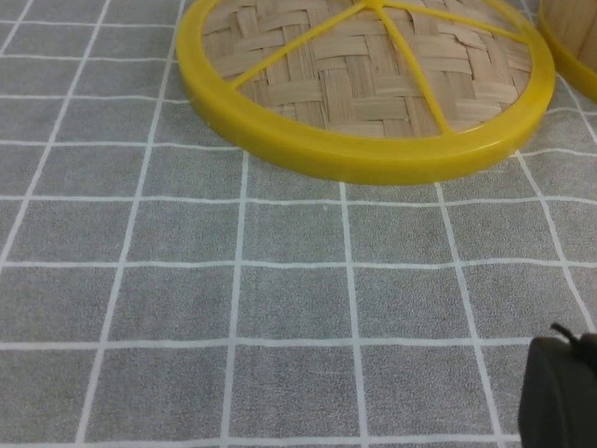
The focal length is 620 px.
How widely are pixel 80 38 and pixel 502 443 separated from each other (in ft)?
1.035

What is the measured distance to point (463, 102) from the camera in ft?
1.049

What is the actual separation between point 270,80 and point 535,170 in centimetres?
14.3

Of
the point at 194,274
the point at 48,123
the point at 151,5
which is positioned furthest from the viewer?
the point at 151,5

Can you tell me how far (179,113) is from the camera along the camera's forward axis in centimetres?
32.8

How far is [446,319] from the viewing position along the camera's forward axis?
24.6 cm

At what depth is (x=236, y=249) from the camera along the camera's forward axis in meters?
0.265

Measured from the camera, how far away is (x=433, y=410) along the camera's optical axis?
219 millimetres

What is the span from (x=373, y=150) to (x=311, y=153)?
0.097ft

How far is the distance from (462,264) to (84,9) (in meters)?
0.284

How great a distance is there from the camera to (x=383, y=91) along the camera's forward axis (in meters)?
0.316

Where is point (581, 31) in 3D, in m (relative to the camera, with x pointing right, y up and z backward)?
(0.168, 0.114, -0.363)

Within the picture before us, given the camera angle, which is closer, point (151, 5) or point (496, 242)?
point (496, 242)

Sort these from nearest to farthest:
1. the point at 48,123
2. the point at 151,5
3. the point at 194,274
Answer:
the point at 194,274
the point at 48,123
the point at 151,5

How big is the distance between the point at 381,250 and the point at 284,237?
43 millimetres

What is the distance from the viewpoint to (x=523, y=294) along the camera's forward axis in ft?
0.844

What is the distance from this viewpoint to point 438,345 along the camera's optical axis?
23.7 centimetres

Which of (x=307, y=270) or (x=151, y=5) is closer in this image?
(x=307, y=270)

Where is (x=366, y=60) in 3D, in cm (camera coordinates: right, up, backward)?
(3.6, 8.6, -32.7)

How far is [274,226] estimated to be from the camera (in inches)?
10.87

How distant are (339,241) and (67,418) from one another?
0.413 ft

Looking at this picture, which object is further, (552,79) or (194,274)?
(552,79)

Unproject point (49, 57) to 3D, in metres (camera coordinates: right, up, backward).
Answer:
(-0.139, 0.093, -0.356)
